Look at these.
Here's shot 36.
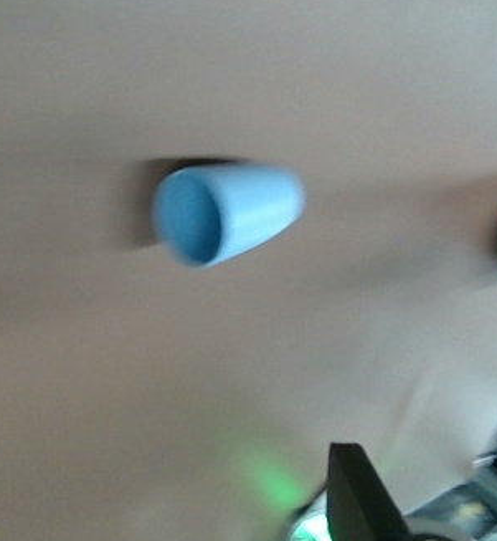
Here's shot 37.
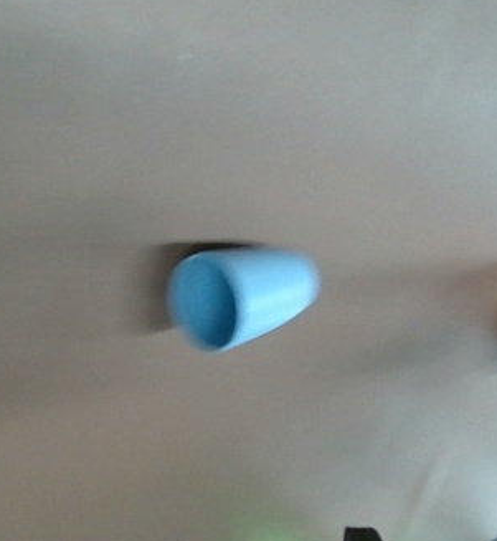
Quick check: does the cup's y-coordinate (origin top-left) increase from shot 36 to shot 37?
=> yes
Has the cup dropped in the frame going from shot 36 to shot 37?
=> yes
